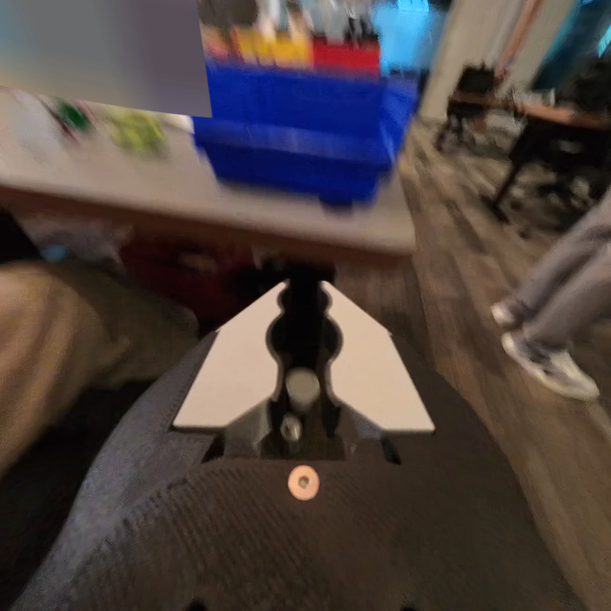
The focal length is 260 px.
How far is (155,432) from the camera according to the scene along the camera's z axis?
0.204 feet

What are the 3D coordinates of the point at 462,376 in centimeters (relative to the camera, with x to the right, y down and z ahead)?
(56.4, 25.5, 92.1)

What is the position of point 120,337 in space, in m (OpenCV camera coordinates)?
(-0.260, 0.045, 0.361)

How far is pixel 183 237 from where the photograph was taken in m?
0.245

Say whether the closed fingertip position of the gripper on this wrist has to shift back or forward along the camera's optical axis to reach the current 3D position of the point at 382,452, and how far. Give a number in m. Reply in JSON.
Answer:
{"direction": "back", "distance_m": 0.093}

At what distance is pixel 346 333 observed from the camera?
0.310 feet

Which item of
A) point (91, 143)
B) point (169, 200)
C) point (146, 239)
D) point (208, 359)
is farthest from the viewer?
point (146, 239)

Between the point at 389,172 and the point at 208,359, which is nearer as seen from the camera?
the point at 208,359

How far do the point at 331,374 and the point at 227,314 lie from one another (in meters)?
0.930

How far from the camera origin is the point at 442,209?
2081 mm

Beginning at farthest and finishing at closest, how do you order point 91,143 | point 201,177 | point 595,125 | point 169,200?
point 595,125 > point 91,143 > point 201,177 > point 169,200

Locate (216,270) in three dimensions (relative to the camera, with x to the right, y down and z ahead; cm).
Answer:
(-31.1, -12.1, 89.6)

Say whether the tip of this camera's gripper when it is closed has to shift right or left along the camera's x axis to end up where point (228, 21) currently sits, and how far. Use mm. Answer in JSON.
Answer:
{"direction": "left", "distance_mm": 150}

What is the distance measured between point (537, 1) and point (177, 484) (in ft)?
23.343

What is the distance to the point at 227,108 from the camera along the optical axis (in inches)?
12.04

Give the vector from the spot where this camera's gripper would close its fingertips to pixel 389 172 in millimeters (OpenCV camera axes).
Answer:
(81, -115, 96)

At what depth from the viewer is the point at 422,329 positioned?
1.075 metres

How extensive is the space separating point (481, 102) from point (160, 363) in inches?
190.00

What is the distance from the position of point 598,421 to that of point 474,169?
3281 mm

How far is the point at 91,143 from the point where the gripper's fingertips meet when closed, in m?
0.417

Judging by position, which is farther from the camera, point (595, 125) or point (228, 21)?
point (595, 125)

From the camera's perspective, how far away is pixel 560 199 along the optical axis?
2.464 m

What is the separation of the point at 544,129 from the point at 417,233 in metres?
1.126

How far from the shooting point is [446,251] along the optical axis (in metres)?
1.578

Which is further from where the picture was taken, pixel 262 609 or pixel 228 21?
pixel 228 21

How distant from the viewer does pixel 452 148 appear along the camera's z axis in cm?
396.1
